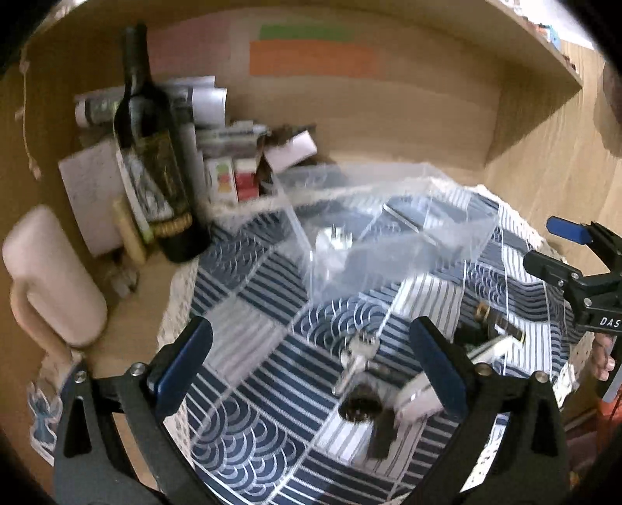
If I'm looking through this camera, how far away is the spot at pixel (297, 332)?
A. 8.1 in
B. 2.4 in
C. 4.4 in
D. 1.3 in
A
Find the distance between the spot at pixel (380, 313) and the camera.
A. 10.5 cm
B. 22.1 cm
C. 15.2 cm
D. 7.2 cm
B
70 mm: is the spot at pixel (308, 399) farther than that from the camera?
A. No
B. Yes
B
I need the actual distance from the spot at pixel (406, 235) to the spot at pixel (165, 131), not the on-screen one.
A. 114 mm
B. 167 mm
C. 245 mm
C
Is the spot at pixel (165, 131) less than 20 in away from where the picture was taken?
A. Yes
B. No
A
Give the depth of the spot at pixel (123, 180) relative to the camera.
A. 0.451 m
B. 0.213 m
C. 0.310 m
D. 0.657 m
B
